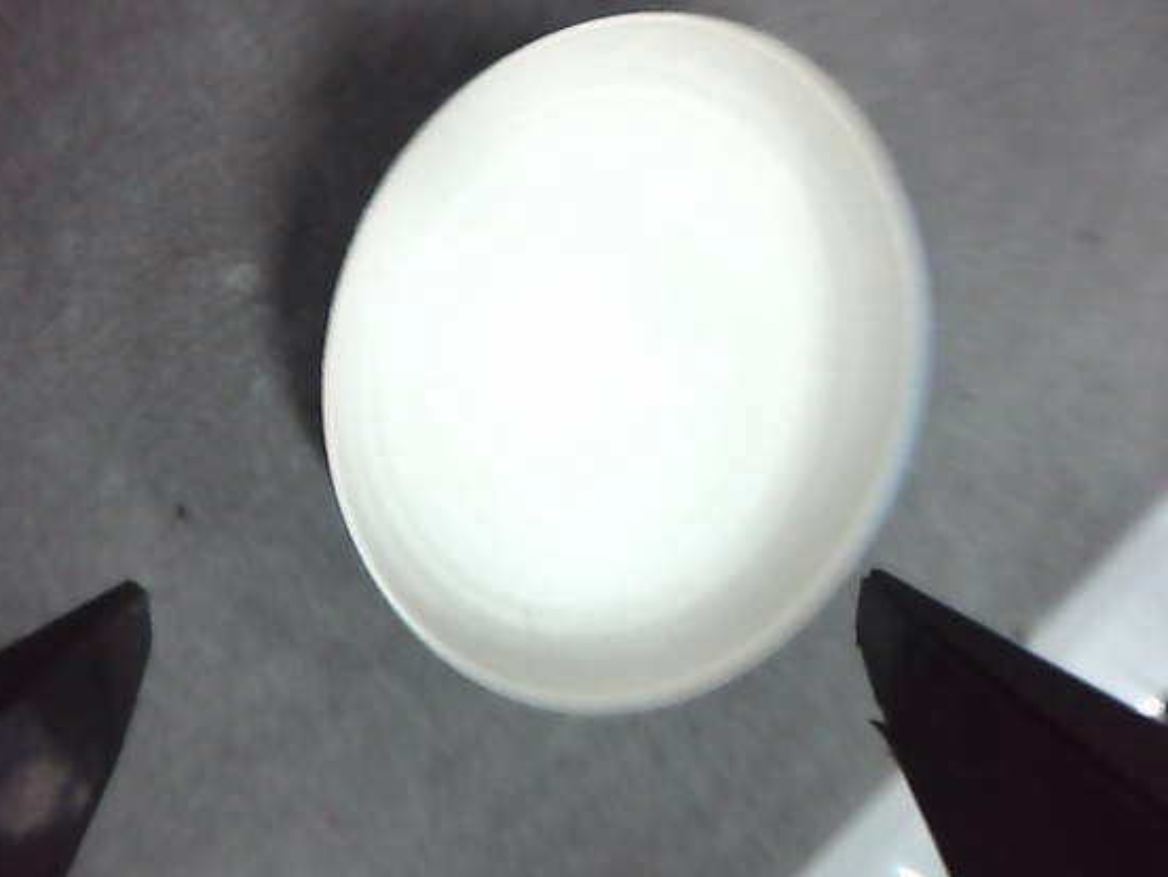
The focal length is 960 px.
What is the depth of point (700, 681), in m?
0.31
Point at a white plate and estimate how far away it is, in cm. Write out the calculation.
Pixel: (630, 351)
Edges: (625, 15), (625, 711)
Size in pixels = 711 - 15 = 696 px
Actual size: about 20.8 cm
Depth = focal length * actual size / size in pixels = 960 * 20.8 / 696 = 28.7 cm
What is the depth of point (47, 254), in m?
0.26
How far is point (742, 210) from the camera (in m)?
0.32
